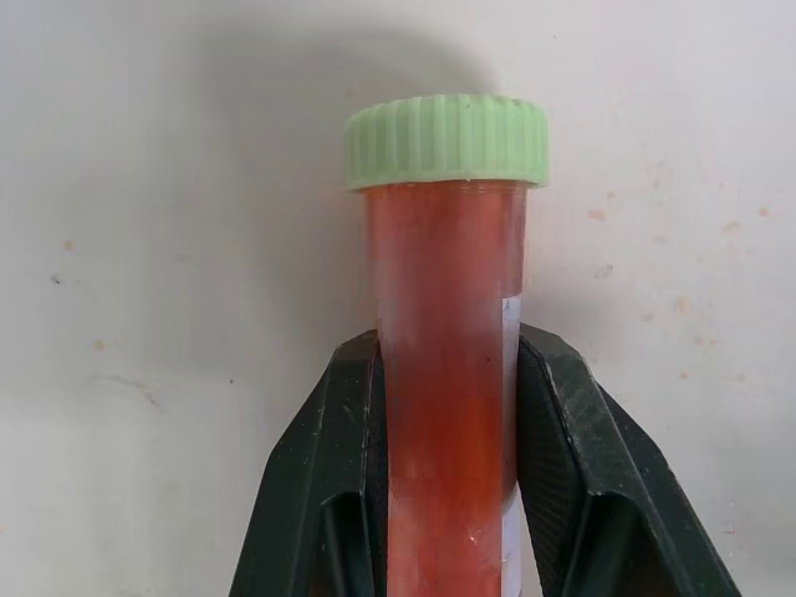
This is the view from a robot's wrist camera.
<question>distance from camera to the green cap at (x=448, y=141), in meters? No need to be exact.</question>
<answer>0.07 m</answer>
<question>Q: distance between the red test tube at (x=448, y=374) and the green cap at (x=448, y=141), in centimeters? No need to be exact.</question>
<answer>4 cm</answer>
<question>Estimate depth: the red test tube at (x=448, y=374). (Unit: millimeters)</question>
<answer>78 mm</answer>
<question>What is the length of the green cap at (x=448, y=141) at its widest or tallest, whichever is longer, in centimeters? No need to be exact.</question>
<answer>3 cm</answer>
